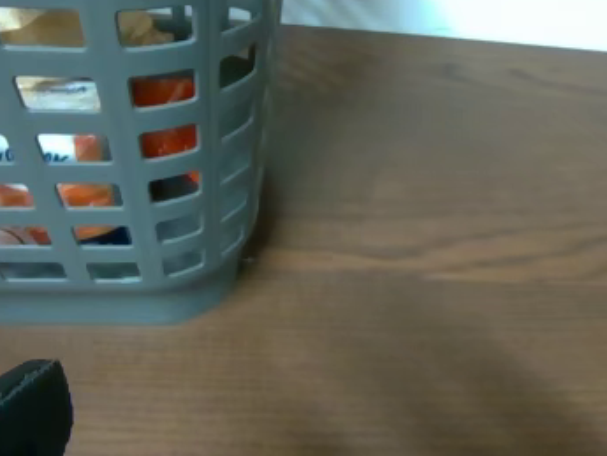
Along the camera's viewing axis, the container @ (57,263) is 26 centimetres out.
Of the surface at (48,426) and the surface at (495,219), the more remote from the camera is the surface at (495,219).
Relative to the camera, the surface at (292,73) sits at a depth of 51 centimetres.
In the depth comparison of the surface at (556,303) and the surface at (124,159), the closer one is the surface at (124,159).
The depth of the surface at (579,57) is 55 centimetres.
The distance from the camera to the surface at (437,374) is 27 centimetres.
